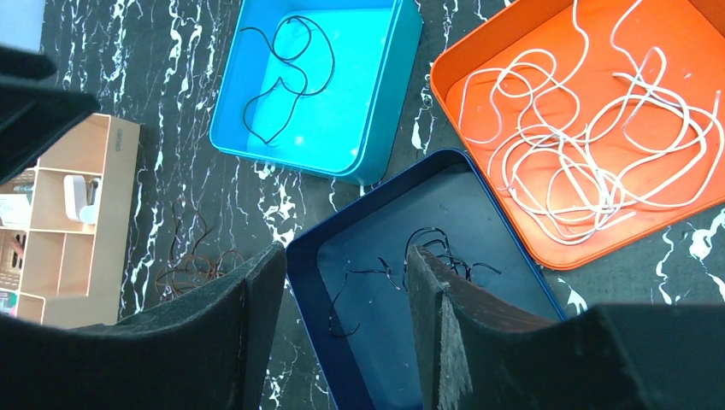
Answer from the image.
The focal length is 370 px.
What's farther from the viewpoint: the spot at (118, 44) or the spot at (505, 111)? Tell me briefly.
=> The spot at (118, 44) is the more distant one.
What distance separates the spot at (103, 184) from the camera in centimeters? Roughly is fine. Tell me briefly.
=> Roughly 49 cm.
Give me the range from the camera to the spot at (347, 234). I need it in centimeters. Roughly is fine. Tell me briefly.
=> It's roughly 37 cm from the lens.
